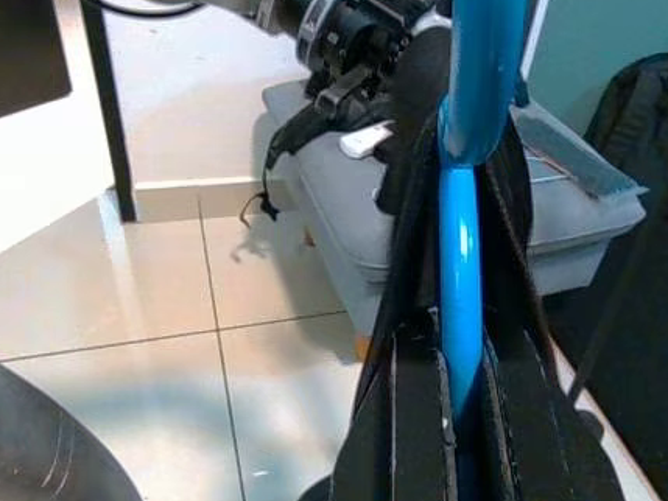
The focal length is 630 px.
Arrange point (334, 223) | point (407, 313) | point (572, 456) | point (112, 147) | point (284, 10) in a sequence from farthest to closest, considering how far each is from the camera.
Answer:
point (112, 147) > point (334, 223) > point (284, 10) > point (407, 313) > point (572, 456)

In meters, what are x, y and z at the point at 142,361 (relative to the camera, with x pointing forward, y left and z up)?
(1.147, 0.337, -0.197)

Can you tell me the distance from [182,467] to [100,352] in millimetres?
278

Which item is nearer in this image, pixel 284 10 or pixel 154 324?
pixel 284 10

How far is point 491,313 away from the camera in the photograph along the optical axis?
0.091 metres

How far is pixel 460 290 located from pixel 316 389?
3.481 ft

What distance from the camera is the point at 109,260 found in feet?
4.340

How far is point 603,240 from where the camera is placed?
101.9 cm

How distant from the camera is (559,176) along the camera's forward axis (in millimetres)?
1007

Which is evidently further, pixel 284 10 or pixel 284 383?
pixel 284 383

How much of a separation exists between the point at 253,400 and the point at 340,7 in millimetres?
876

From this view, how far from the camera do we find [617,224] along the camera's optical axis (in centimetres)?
98.5

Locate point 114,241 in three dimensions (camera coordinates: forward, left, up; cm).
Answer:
(136.6, 45.9, 1.9)

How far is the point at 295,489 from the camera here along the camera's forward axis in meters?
0.991

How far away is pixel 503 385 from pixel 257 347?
1.124 metres

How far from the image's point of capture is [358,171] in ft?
3.314

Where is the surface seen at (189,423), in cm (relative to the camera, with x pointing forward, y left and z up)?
(106.6, 23.8, -28.7)

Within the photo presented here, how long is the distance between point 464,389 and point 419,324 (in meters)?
0.014

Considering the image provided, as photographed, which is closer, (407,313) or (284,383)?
(407,313)

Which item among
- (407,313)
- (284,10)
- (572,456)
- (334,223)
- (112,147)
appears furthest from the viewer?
(112,147)

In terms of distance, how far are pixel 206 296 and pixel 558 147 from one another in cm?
72.9

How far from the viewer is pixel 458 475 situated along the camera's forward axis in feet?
0.238

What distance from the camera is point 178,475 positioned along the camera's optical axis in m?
1.006
